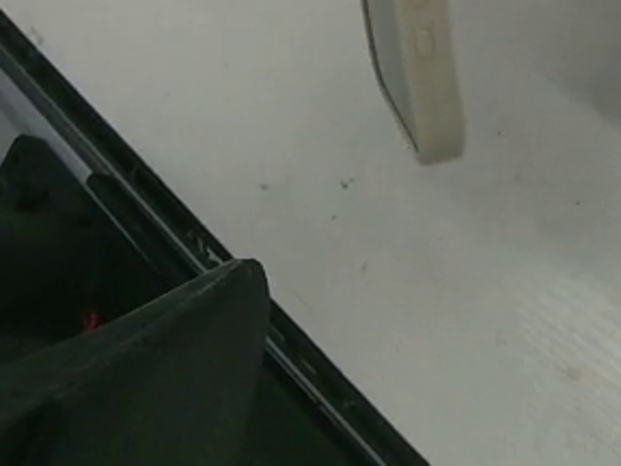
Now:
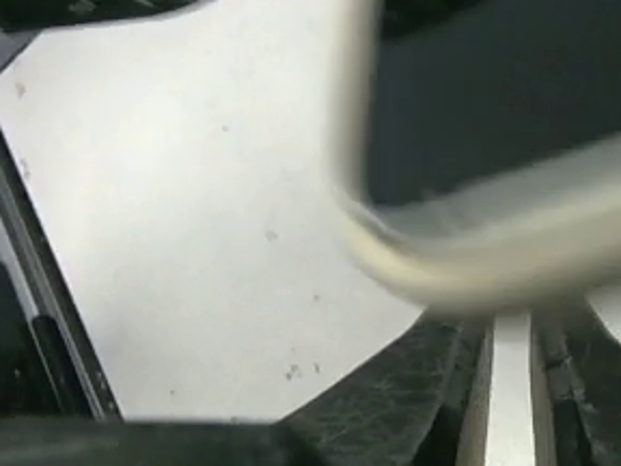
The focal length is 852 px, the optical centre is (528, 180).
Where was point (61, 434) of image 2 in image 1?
on the gripper
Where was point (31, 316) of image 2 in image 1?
[84, 176]
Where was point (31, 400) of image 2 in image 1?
[106, 256]
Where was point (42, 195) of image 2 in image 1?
[62, 54]
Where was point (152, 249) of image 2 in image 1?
[196, 51]
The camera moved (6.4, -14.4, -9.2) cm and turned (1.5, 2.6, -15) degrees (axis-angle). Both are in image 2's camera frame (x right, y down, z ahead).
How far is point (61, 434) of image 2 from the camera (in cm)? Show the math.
Same point in image 1: it moves with the camera, so can't triangulate
Estimated depth ≈ 3.3 cm
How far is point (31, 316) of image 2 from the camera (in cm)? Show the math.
Same point in image 1: (84, 176)
Lens distortion: too large to triangulate
Estimated depth ≈ 54.3 cm
